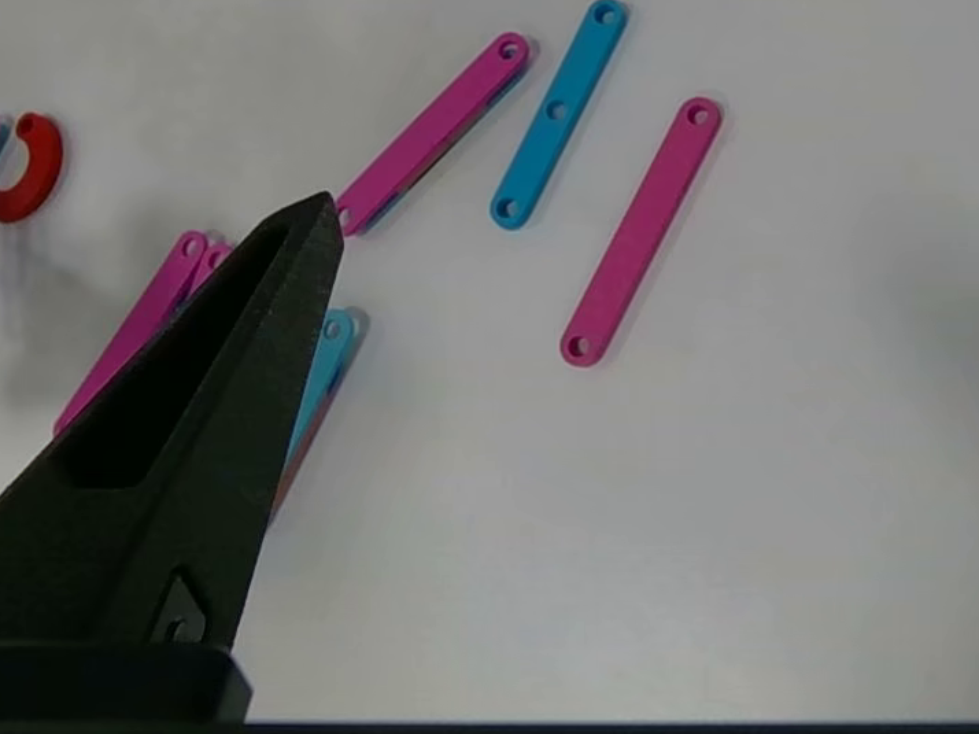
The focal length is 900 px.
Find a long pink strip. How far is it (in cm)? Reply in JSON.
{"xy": [189, 251], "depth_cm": 46.0}
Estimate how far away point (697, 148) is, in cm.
39.0
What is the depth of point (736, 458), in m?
0.356
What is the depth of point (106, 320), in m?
0.478
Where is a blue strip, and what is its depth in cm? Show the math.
Location: (603, 22)
Edge pixels: (501, 227), (616, 0)
Size in pixels = sqrt((616 - 501)^2 + (227 - 0)^2) = 254 px
Physical size: about 11.9 cm
Distance = focal length * physical size / size in pixels = 900 * 11.9 / 254 = 42.2 cm
